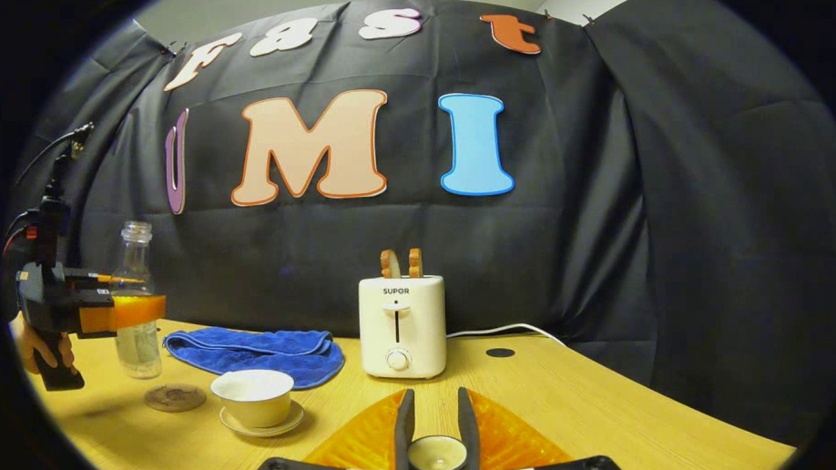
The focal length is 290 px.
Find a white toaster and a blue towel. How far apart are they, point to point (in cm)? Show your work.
White toaster: pixel (400, 301), depth ≈ 42.0 cm
Blue towel: pixel (299, 353), depth ≈ 47.1 cm
Gap across the image ≈ 23.6 cm
Depth gap = 47.1 - 42.0 = 5.1 cm
Straight-line distance = √(gap across the image² + depth gap²) = √(23.6² + 5.1²) = 24.1 cm
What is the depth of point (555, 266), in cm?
66.4
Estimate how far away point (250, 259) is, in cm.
62.0
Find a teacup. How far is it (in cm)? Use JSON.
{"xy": [250, 390], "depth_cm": 24.0}
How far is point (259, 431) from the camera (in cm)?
20.8
